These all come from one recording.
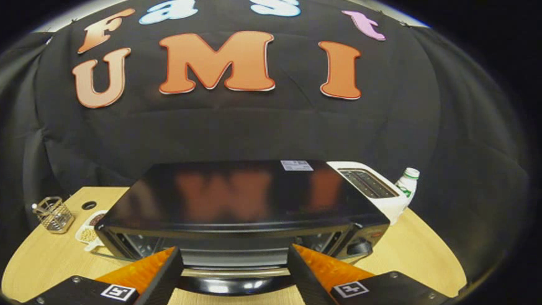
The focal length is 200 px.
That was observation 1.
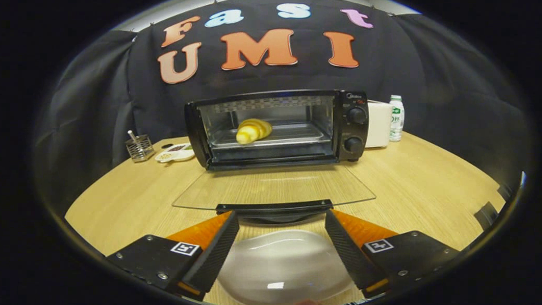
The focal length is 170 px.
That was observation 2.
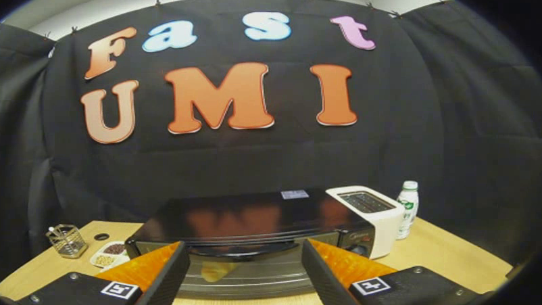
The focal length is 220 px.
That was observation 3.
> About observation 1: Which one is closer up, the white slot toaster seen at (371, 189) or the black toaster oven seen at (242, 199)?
black toaster oven
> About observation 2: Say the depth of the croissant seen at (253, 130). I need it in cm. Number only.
33.1
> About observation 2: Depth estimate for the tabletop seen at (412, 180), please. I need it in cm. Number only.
24.9
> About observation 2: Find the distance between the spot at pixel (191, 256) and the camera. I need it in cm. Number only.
6.8
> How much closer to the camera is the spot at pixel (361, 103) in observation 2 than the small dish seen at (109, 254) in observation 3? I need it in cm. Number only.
13.1
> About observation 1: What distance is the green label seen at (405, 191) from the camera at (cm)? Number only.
40.4
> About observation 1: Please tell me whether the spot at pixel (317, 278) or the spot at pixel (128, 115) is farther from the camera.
spot at pixel (128, 115)
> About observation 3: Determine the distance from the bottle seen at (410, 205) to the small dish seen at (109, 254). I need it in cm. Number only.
79.0
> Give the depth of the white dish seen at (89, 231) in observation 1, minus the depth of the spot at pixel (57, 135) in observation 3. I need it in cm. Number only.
-34.6
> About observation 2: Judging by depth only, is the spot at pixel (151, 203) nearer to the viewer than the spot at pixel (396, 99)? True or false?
true
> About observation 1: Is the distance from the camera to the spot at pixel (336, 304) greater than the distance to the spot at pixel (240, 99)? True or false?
false
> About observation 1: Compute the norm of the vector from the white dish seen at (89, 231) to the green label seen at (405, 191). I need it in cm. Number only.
79.9
